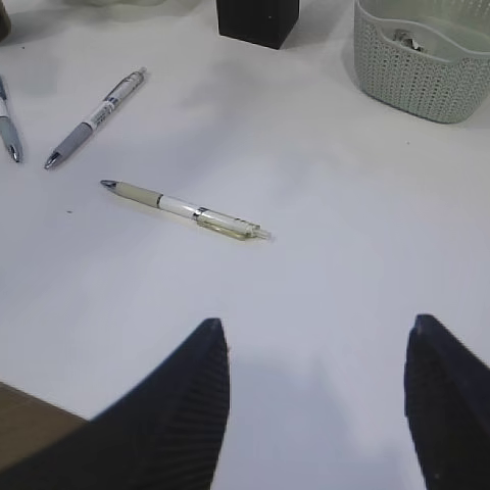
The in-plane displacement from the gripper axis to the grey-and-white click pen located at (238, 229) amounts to 2.2 in left and 3.7 in down.
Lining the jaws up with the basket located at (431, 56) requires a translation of 4.2 in right and 1.0 in up.
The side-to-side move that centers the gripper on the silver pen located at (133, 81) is 6.7 in left.
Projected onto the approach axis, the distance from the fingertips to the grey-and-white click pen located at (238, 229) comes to 10.3 in.
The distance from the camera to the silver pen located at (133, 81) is 19.5 in.
